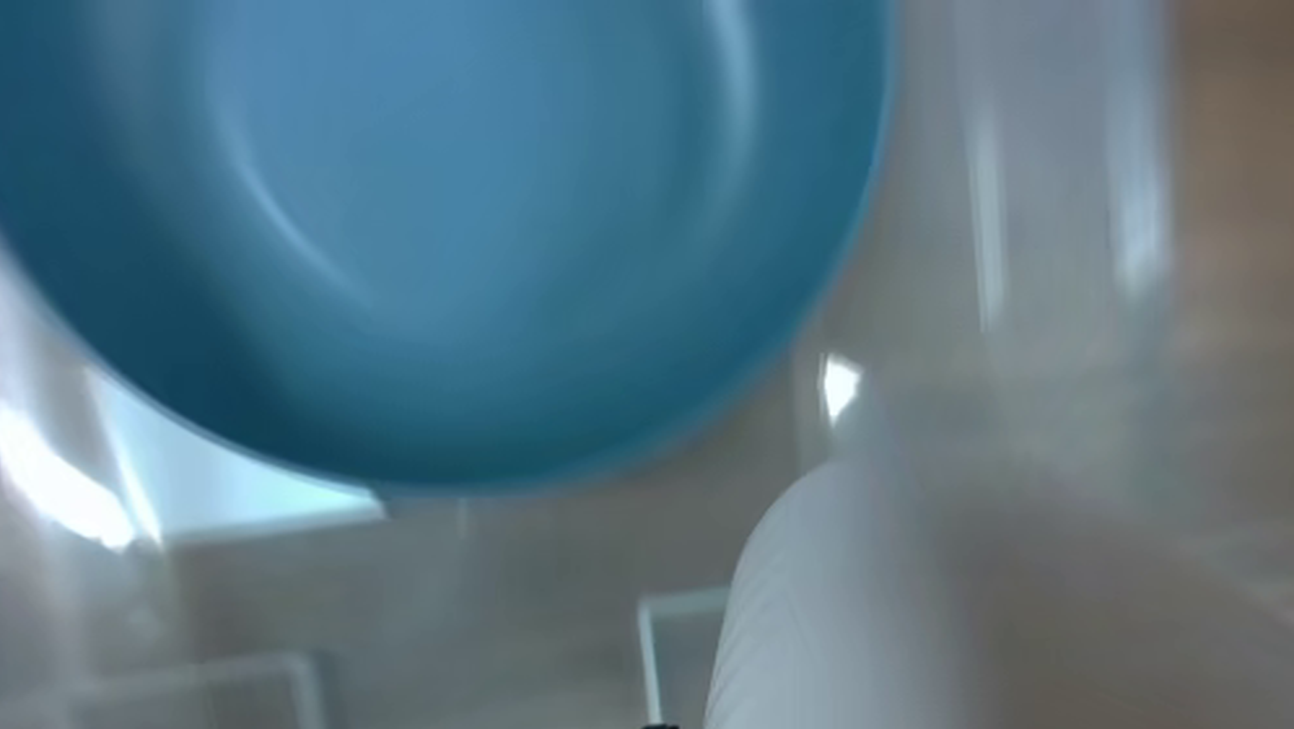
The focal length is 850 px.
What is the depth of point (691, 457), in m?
0.28
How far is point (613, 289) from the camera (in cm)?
23.8
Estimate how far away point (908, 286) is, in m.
0.29
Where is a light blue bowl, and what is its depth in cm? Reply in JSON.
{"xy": [434, 232], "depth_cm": 22.9}
